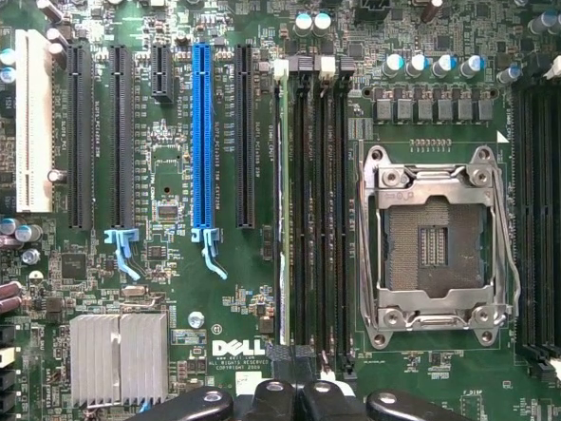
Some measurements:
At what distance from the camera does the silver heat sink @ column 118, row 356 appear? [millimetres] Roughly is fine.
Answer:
around 178mm
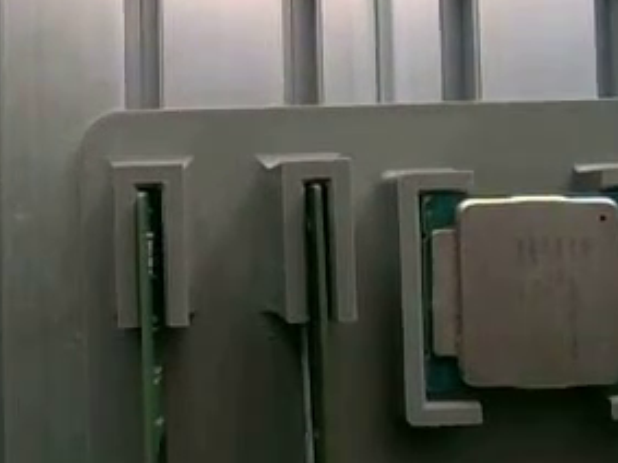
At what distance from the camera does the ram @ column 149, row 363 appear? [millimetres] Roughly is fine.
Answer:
around 181mm
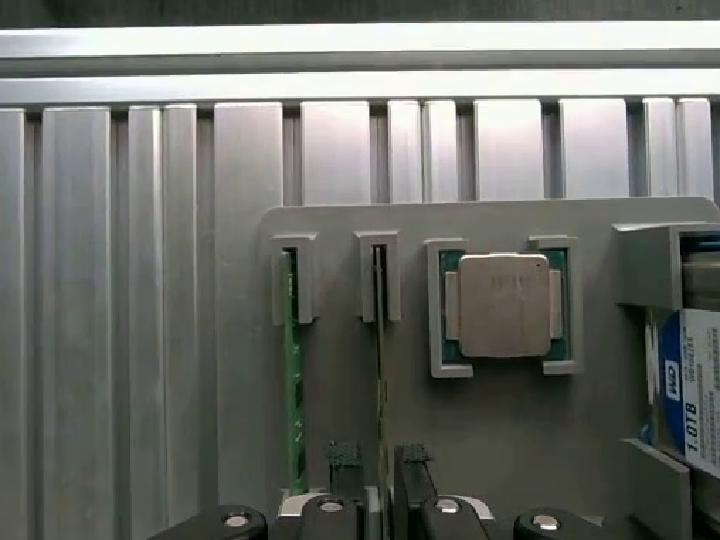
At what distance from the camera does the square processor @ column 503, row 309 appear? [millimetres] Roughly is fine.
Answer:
around 235mm
